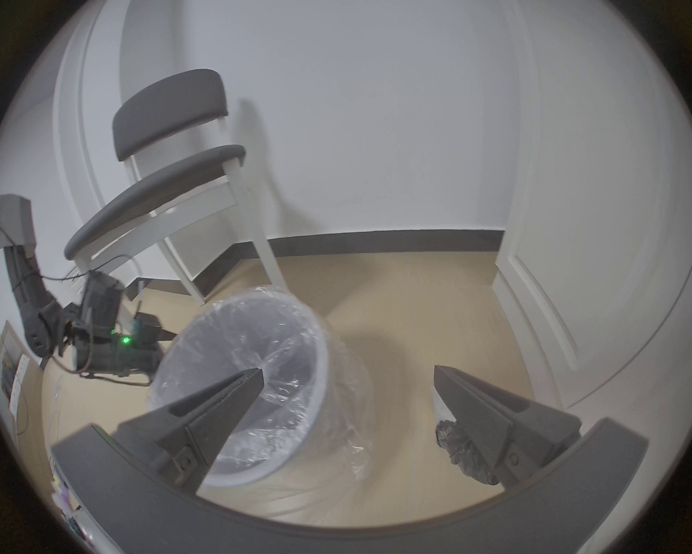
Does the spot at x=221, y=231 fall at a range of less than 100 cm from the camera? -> yes
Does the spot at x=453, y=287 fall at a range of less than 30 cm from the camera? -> no
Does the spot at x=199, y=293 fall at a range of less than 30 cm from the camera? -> no
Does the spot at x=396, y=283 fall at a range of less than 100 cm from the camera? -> yes
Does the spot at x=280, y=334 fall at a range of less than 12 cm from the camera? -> no
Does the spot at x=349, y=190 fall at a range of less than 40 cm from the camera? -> no
